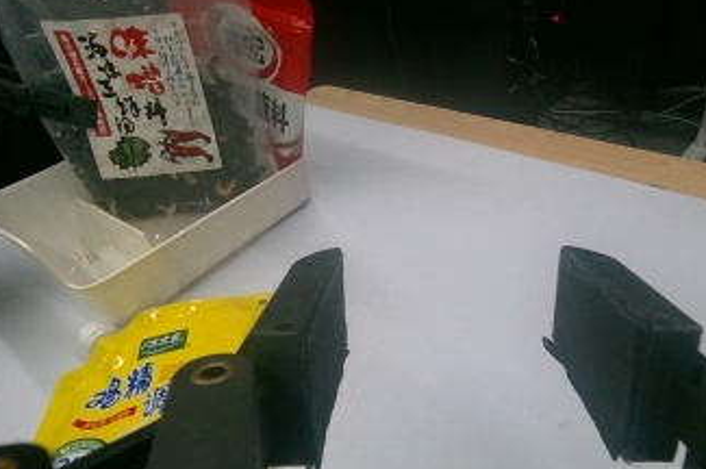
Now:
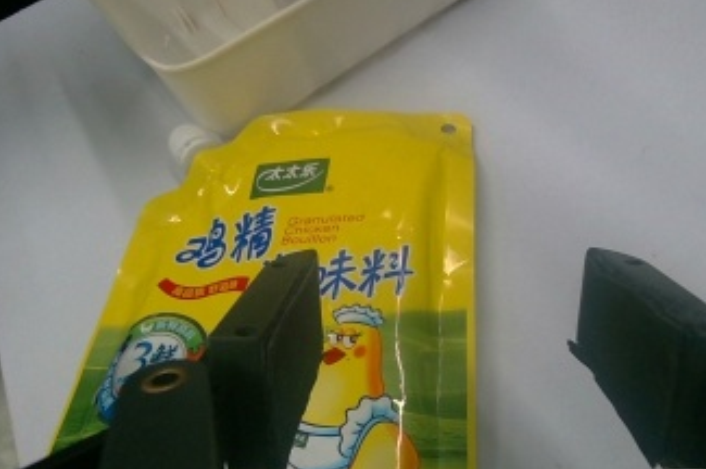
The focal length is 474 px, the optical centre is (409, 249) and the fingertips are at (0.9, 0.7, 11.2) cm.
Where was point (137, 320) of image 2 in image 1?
[58, 446]
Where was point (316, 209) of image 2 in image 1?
[180, 358]
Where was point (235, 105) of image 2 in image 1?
[126, 305]
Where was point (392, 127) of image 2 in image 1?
[227, 305]
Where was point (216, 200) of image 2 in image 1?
[113, 366]
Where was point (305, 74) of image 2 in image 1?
[172, 281]
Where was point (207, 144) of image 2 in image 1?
[106, 332]
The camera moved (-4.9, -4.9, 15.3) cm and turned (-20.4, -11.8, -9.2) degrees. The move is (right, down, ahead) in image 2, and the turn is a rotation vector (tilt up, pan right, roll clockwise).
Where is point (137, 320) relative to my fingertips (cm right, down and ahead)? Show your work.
In image 1: (58, 446)
Lens distortion: small
With the camera's turn undone = (58, 446) rotated by (20.4, 11.8, 9.2) degrees = (195, 215)
Disparity in y = 215 - 320 = -105 px
Pixels from centre = 215 - 249 = -34 px
Depth = (focal length * move down - pixels from centre * move ahead) / disparity = (474 * (-4.9) - (-34) * 15.3) / (-105) = (-2322.6 - (-520.2)) / (-105) = -1802.4 / (-105) = 17.2 cm
Right of the camera = (x - centre x) * depth / focal length = (137 - 409) * 17.2 / 474 = -9.9 cm
Down from the camera = (y - centre y) * depth / focal length = (320 - 249) * 17.2 / 474 = 2.6 cm
From the fingertips = (right, down, depth) - fingertips = (-9.9, 2.6, 17.2) - (0.9, 0.7, 11.2) = (-10.8, 1.9, 6.0) cm
Between the fingers? no
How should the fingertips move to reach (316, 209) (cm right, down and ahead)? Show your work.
In image 1: (180, 358)
Lens distortion: small
With the camera's turn undone = (180, 358) rotated by (20.4, 11.8, 9.2) degrees = (292, 158)
Disparity in y = 158 - 209 = -51 px
Pixels from centre = 158 - 249 = -91 px
Depth = (focal length * move down - pixels from centre * move ahead) / disparity = (474 * (-4.9) - (-91) * 15.3) / (-51) = (-2322.6 - (-1392.3)) / (-51) = -930.3 / (-51) = 18.2 cm
Right of the camera = (x - centre x) * depth / focal length = (316 - 409) * 18.2 / 474 = -3.6 cm
Down from the camera = (y - centre y) * depth / focal length = (209 - 249) * 18.2 / 474 = -1.5 cm
From the fingertips = (right, down, depth) - fingertips = (-3.6, -1.5, 18.2) - (0.9, 0.7, 11.2) = (-4.5, -2.2, 7.0) cm
Between the fingers? no
